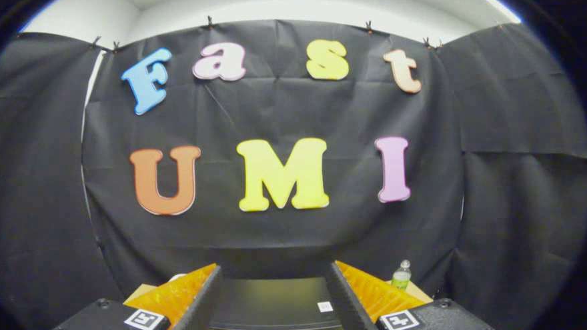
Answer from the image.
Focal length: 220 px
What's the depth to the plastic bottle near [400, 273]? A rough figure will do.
53 centimeters.
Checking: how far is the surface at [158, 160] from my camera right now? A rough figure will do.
76 centimeters.
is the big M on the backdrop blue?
No, it's yellow
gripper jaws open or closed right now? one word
Open
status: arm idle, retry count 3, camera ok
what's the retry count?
3
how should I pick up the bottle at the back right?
Grip gently around the body, keep it upright
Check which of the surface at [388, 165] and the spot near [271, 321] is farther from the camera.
The surface at [388, 165].
